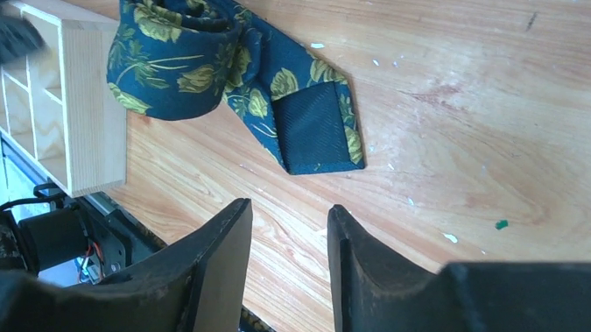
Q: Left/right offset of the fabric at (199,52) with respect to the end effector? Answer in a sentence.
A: That's 47mm to the left.
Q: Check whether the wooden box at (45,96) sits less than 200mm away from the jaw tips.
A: No.
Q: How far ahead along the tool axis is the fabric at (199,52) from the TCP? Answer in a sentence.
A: That'd be 82mm.
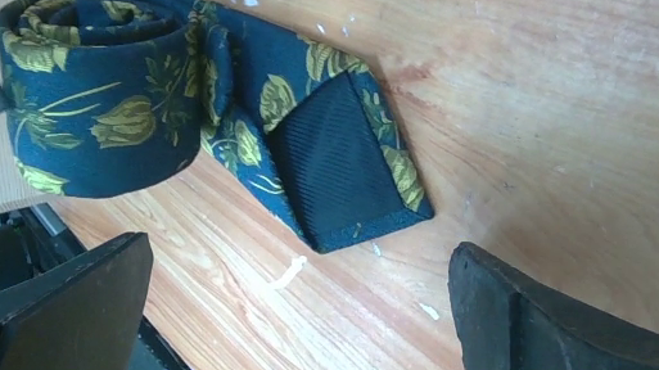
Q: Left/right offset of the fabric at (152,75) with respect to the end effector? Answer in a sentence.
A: That's 47mm to the left.
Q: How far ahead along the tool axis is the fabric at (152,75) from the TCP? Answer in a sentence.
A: That'd be 56mm.
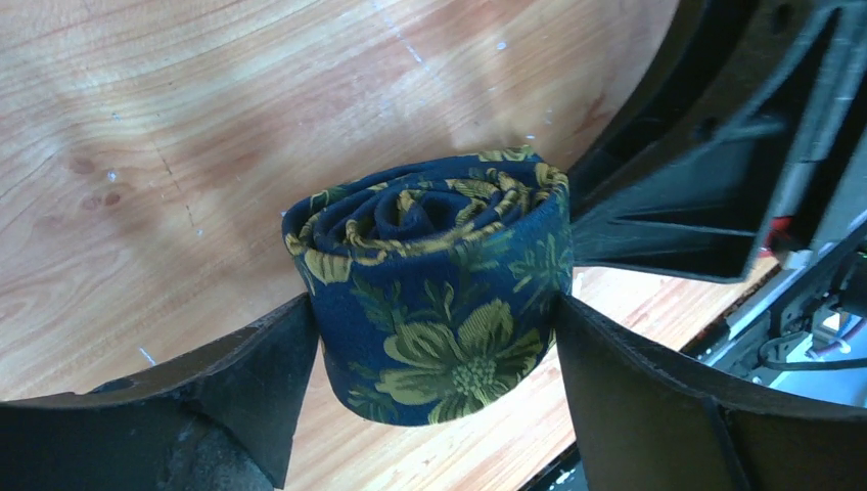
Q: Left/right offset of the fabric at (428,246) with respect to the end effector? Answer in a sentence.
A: That's 2mm to the left.
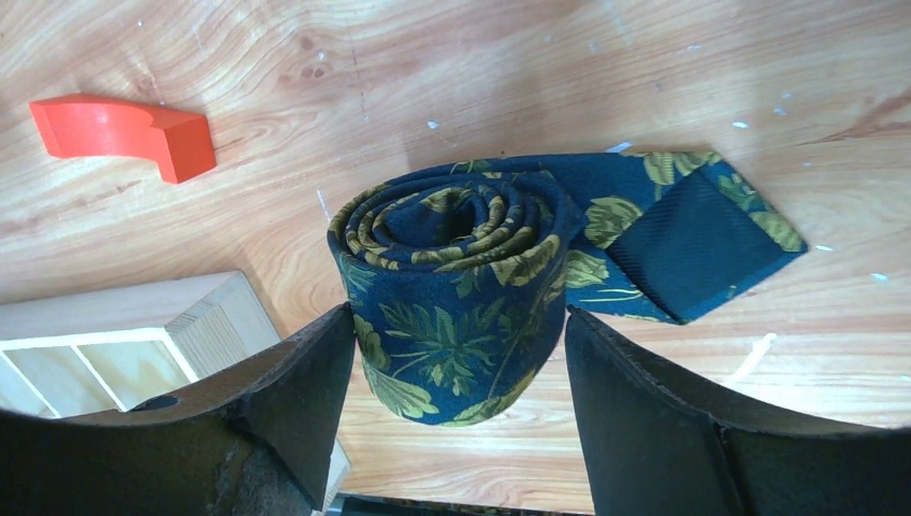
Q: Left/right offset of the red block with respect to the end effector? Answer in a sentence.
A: That's 172mm to the left.
